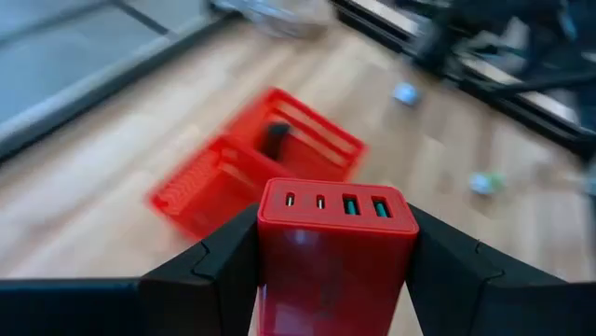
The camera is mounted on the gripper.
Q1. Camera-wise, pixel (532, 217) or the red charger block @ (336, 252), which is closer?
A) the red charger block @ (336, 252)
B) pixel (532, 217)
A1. A

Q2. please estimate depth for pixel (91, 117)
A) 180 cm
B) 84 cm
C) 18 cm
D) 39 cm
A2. D

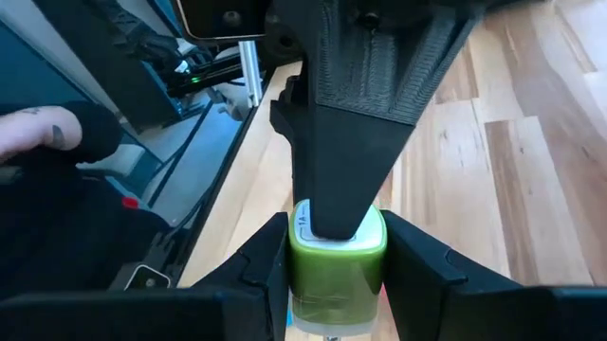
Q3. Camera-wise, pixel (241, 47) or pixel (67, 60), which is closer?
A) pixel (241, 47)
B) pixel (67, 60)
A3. A

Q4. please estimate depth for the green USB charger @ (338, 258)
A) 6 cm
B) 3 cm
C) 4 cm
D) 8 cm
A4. D

